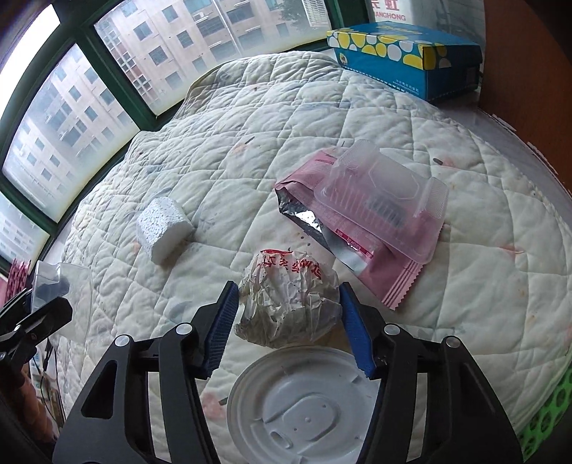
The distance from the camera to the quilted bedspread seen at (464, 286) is 104 mm.
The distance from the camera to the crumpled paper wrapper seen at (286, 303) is 97 mm.
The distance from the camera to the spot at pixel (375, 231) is 125 mm.
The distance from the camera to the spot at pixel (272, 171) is 210 mm.
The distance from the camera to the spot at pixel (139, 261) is 214 mm.
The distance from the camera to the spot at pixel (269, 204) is 189 mm.
